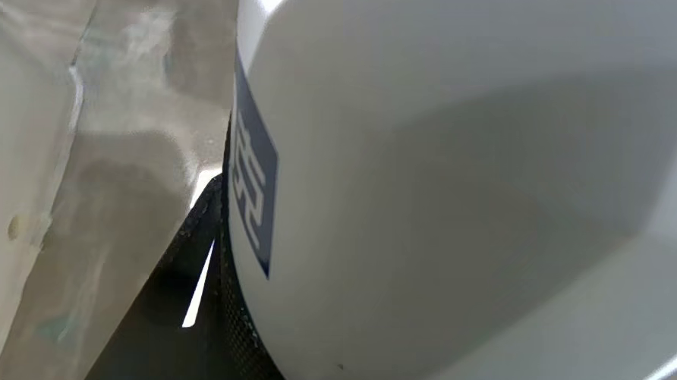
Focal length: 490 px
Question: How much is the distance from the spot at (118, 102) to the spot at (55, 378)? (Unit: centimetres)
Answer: 22.2 cm

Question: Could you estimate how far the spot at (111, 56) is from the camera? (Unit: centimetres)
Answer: 41.2 cm

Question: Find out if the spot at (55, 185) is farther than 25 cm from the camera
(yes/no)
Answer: yes

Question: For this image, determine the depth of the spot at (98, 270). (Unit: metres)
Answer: 0.334 m

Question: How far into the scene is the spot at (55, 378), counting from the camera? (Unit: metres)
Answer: 0.295 m

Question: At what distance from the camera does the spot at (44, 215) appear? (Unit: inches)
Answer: 13.7 in

